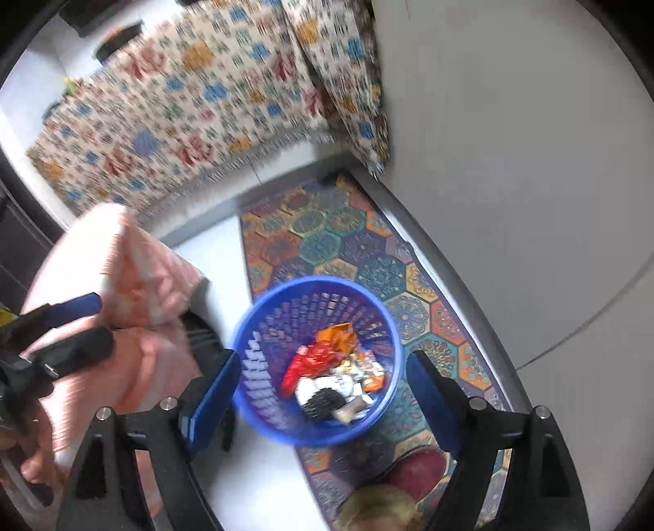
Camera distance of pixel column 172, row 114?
20.2 inches.
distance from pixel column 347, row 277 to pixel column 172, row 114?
27.9 inches.
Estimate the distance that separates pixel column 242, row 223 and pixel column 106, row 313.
28.3 inches.
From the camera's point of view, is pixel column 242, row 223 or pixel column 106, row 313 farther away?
Pixel column 242, row 223.
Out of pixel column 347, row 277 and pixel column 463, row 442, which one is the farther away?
Pixel column 347, row 277.
